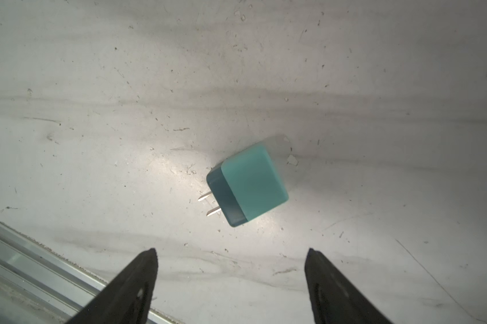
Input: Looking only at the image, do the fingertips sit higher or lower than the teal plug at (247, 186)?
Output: In the image, the fingertips appear lower than the teal plug at (247, 186).
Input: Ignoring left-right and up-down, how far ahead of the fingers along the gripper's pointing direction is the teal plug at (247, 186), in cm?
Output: I'd say 4.2 cm.
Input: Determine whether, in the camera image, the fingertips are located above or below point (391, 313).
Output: The fingertips appear above point (391, 313) in the camera image.
